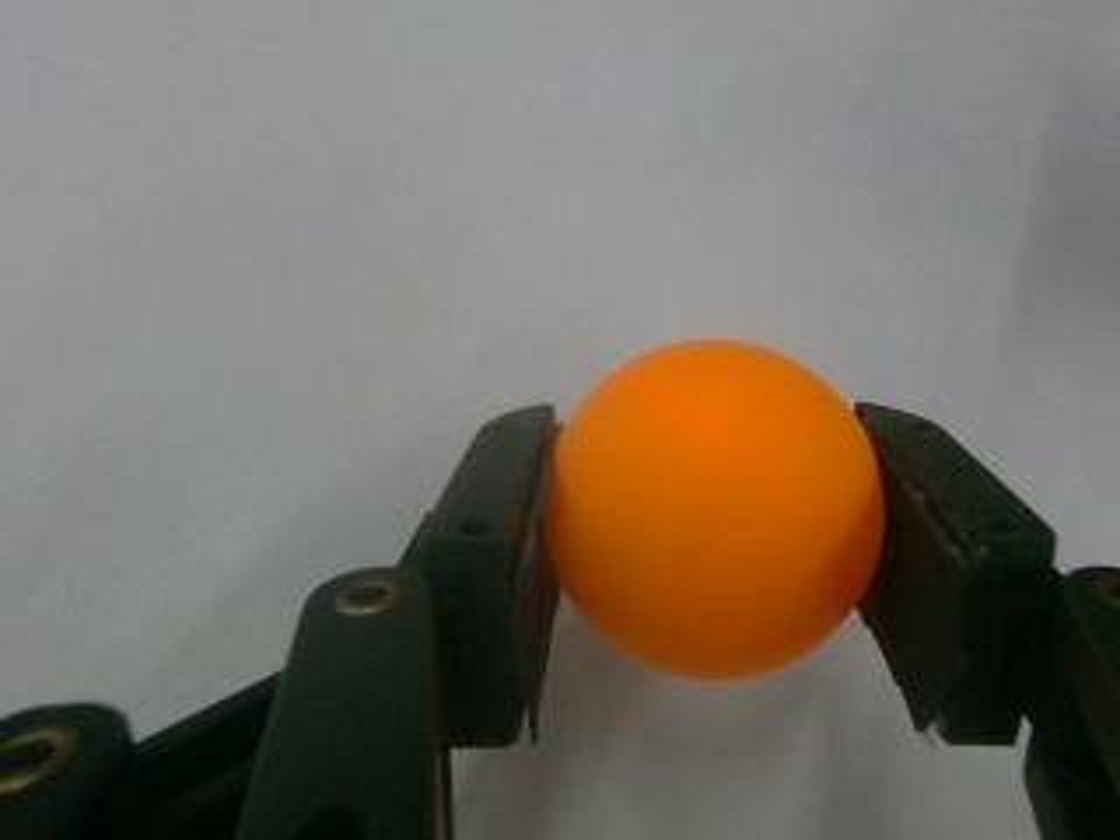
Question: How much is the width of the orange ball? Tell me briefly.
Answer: Looks like 1.3in.

